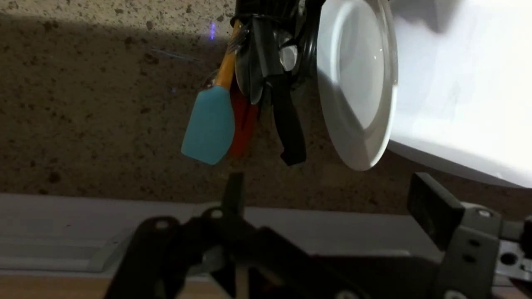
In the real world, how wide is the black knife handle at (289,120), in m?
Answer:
0.029m.
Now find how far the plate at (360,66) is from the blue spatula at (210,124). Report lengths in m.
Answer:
0.184m.
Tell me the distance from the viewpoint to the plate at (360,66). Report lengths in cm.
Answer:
34.1cm.
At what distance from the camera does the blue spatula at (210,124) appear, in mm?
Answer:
357mm.
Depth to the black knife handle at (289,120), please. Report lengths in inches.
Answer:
14.1in.
